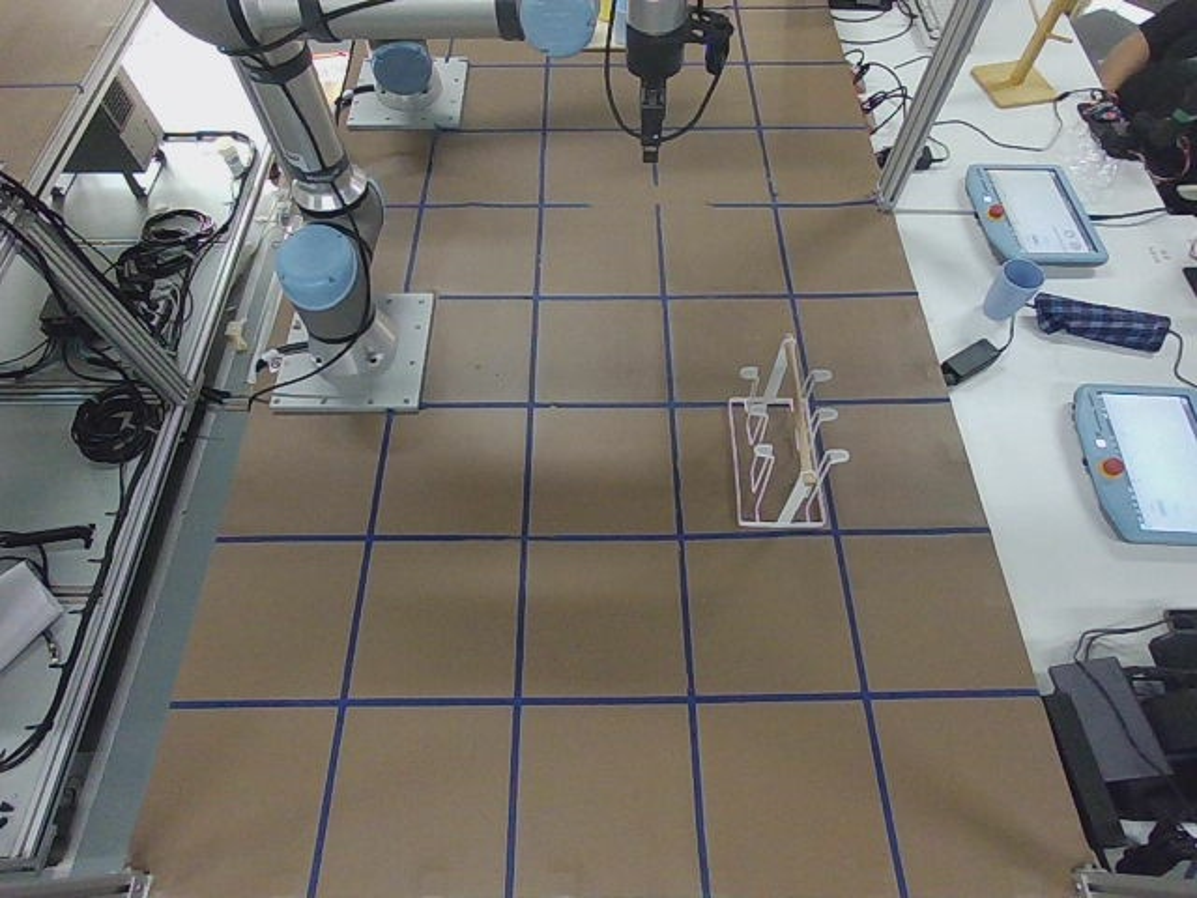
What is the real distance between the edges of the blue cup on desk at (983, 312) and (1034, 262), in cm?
12.1
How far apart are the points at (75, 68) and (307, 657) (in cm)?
155.9
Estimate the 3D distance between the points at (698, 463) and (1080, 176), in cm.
117.6
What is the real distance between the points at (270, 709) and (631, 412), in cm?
69.2
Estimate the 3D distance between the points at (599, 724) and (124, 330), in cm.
156.6
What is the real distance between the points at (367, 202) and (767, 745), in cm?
99.5
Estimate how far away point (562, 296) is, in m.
1.298
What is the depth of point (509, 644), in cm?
98.1
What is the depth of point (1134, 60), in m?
1.876
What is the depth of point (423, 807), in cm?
88.5
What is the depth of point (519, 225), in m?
1.393
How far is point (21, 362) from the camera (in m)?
2.033
